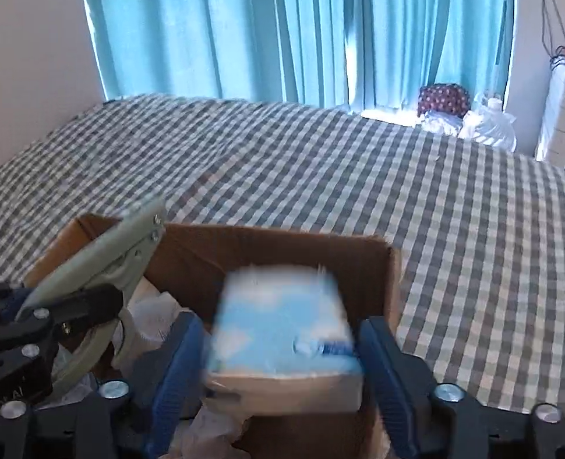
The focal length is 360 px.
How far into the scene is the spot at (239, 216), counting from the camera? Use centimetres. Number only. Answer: 35.5
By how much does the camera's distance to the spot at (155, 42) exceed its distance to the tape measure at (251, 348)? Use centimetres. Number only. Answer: not in this picture
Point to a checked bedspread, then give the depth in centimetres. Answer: (543, 257), 25.9 cm
